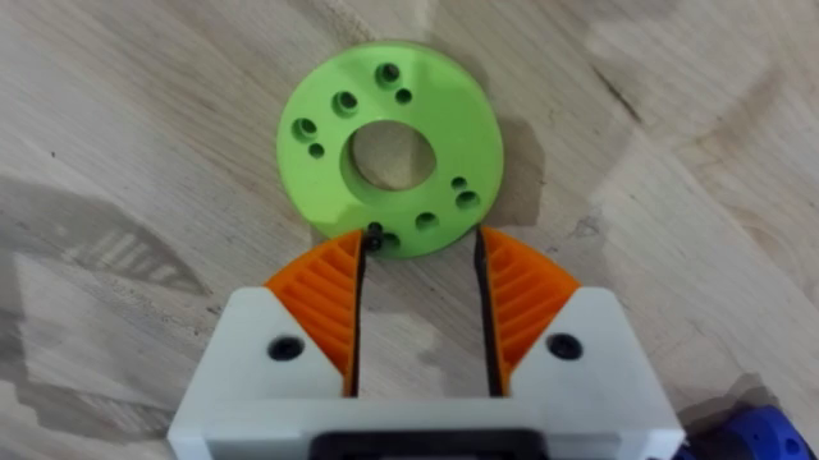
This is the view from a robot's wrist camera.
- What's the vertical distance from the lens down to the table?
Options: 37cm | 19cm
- 19cm
